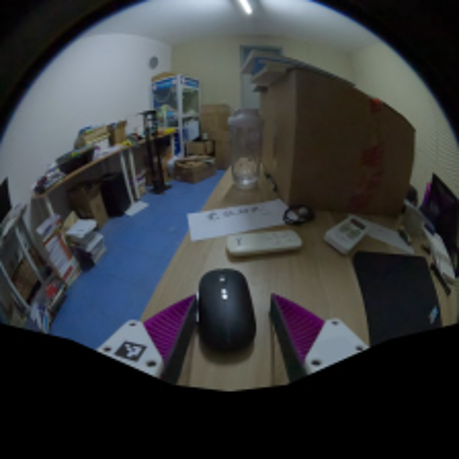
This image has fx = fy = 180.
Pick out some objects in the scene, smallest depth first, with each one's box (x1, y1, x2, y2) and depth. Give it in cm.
- black computer mouse: [199, 268, 256, 350]; 15.2 cm
- white remote control: [227, 230, 303, 256]; 26.8 cm
- white calculator: [324, 217, 369, 254]; 27.9 cm
- large cardboard box: [260, 70, 414, 215]; 28.4 cm
- white paper sheet: [189, 199, 287, 242]; 34.5 cm
- clear plastic bottle: [227, 109, 262, 189]; 36.8 cm
- book stack: [66, 219, 107, 268]; 105.1 cm
- white paper sheet: [66, 219, 96, 240]; 105.8 cm
- large cardboard box: [68, 180, 109, 230]; 136.5 cm
- large cardboard box: [174, 156, 215, 182]; 239.4 cm
- metal shelving unit: [152, 74, 201, 158]; 244.8 cm
- large cardboard box: [199, 105, 232, 141]; 262.1 cm
- large cardboard box: [215, 141, 232, 170]; 287.1 cm

